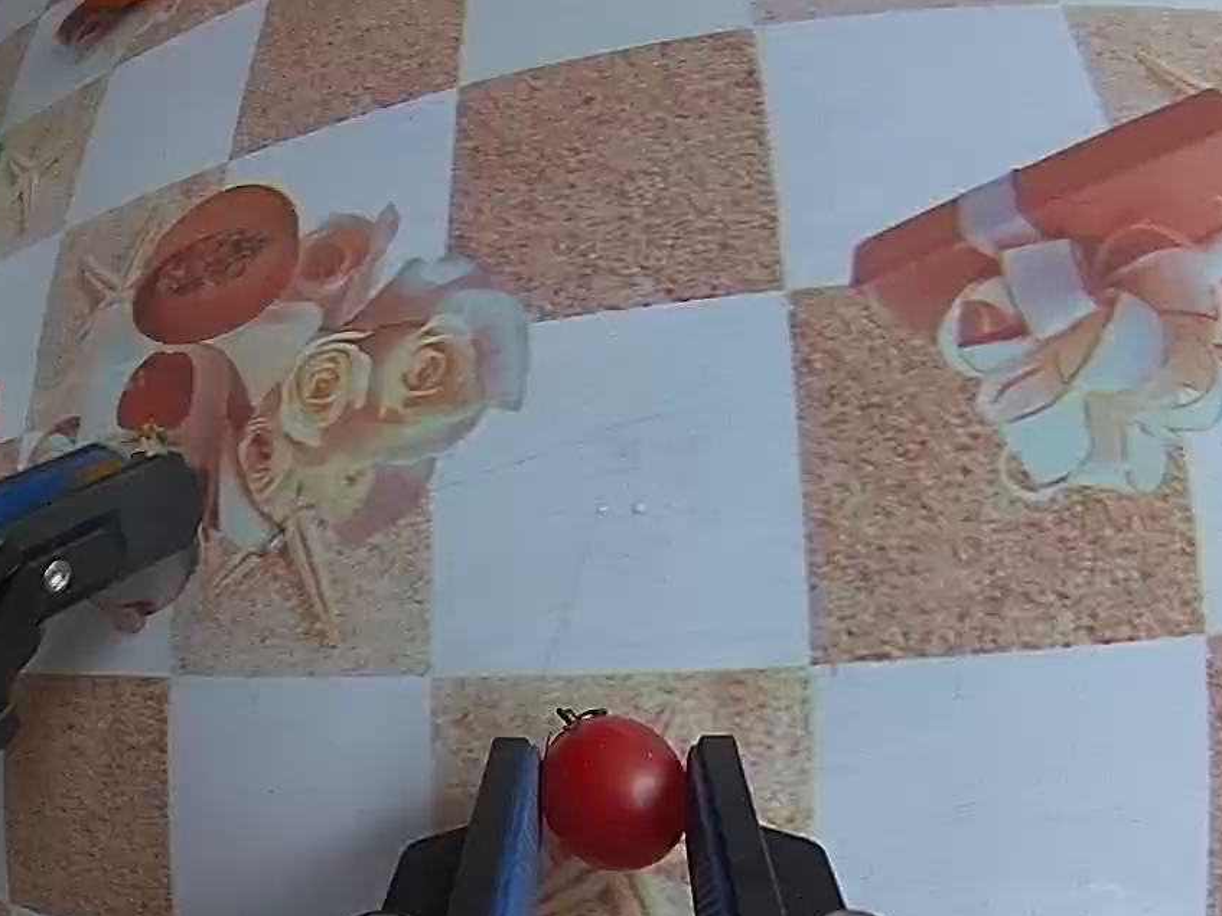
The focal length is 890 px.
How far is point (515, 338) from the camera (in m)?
0.162
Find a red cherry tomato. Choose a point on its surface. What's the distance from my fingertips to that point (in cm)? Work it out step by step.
Where the fingertips would meet: pixel (614, 790), depth ≈ 12.9 cm
Red cherry tomato: pixel (609, 773), depth ≈ 11.4 cm
Forward = object depth − fingertip depth = 11.4 − 12.9 = -1.5 cm
Right of the fingertips ≈ -0.1 cm
Down from the fingertips ≈ -0.6 cm
Total distance = √(forward² + right² + down²) = √((-1.5)² + (-0.1)² + (-0.6)²) = 1.6 cm
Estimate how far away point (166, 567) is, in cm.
17.9
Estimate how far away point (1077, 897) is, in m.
0.118
